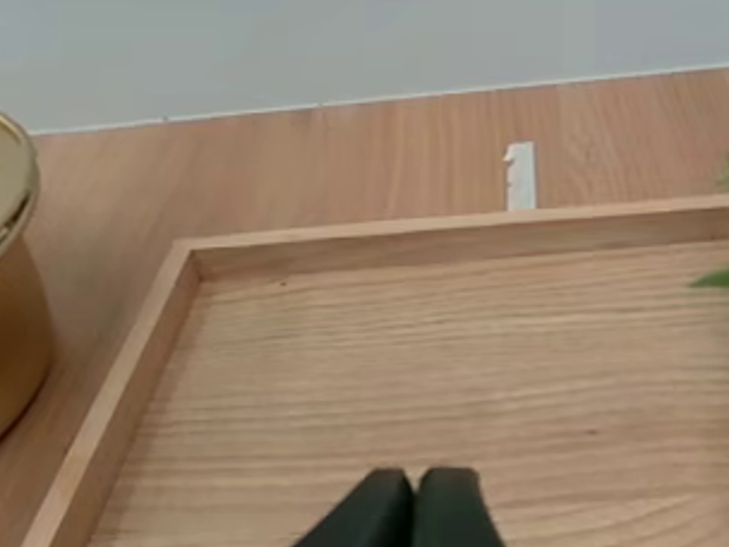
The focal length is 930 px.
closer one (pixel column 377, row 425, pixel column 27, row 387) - pixel column 377, row 425
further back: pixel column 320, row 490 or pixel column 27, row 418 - pixel column 27, row 418
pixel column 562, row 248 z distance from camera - 34cm
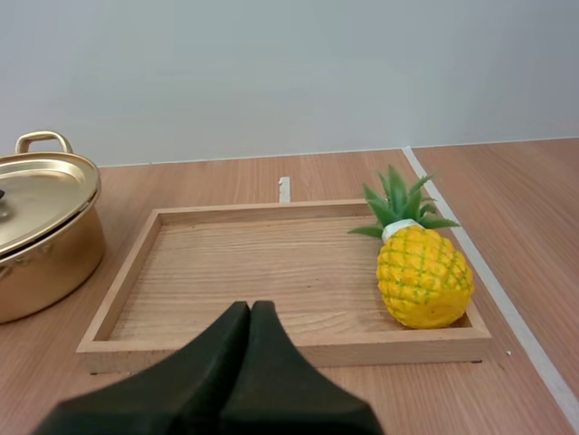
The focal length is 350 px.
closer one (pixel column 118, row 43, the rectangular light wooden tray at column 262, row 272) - the rectangular light wooden tray at column 262, row 272
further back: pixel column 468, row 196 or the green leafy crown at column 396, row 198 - pixel column 468, row 196
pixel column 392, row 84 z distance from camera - 42cm
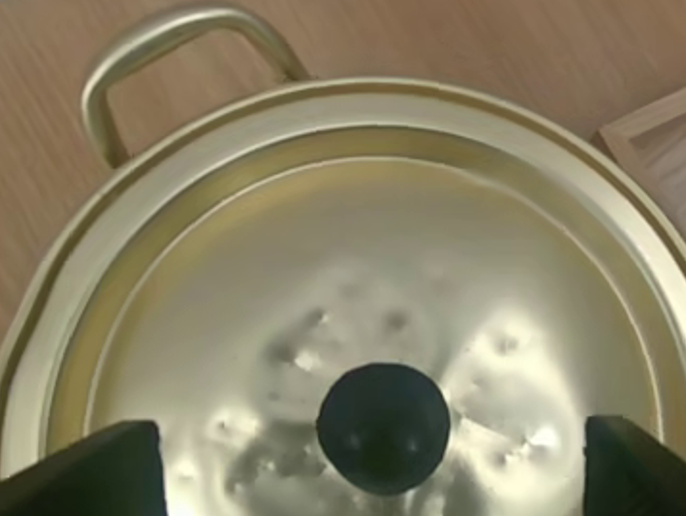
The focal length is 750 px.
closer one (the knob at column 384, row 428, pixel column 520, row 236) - the knob at column 384, row 428
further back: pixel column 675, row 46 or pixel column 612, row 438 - pixel column 675, row 46
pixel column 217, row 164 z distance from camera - 18cm
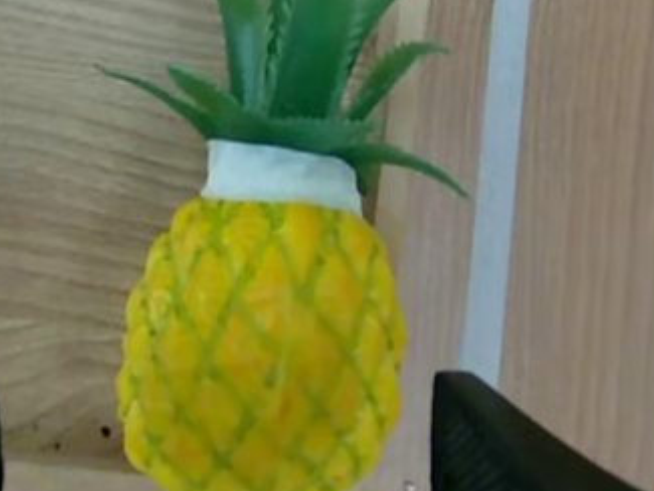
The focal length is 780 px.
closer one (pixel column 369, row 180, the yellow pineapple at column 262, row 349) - the yellow pineapple at column 262, row 349
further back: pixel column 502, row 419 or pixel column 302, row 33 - pixel column 302, row 33
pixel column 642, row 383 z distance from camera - 24cm
